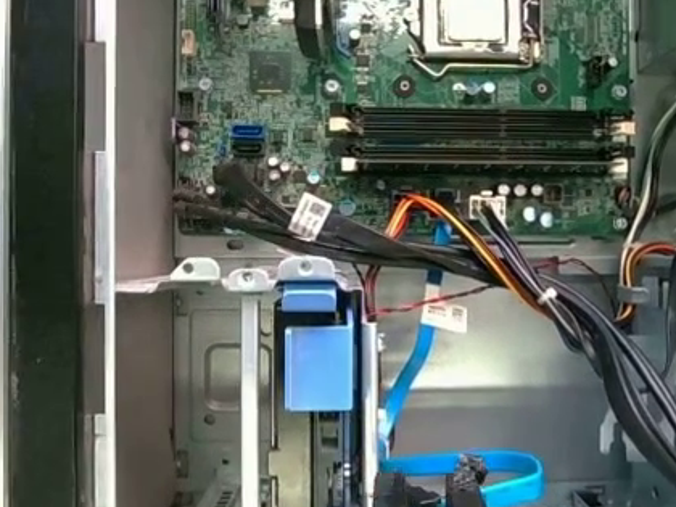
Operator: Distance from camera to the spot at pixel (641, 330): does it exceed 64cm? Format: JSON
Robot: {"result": false}
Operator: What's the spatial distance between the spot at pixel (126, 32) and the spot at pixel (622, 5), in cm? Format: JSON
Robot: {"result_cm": 25.8}
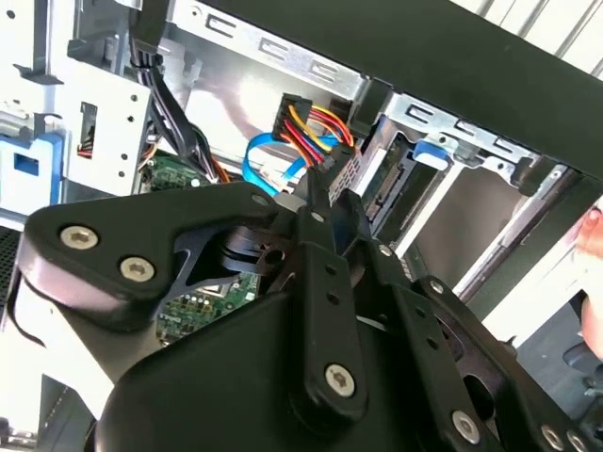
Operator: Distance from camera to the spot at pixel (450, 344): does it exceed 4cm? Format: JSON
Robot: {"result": true}
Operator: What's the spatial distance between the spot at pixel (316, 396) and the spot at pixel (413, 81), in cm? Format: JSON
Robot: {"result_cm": 13.5}
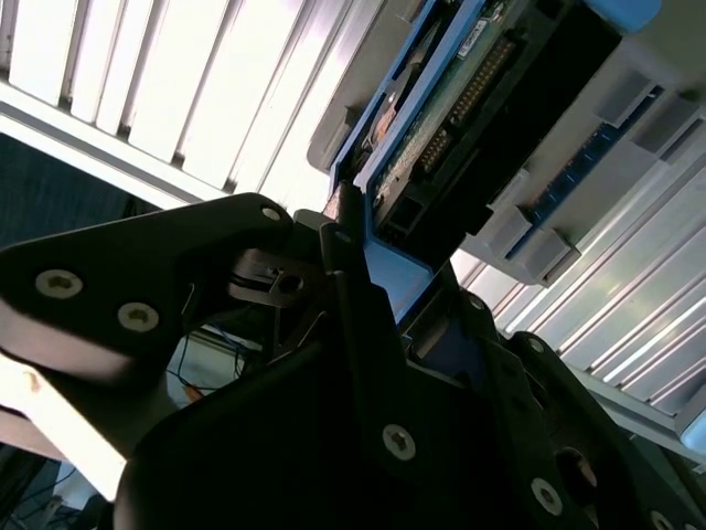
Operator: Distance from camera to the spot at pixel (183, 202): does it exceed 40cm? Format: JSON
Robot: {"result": false}
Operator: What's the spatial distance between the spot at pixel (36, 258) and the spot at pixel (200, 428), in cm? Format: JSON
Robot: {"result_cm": 4.1}
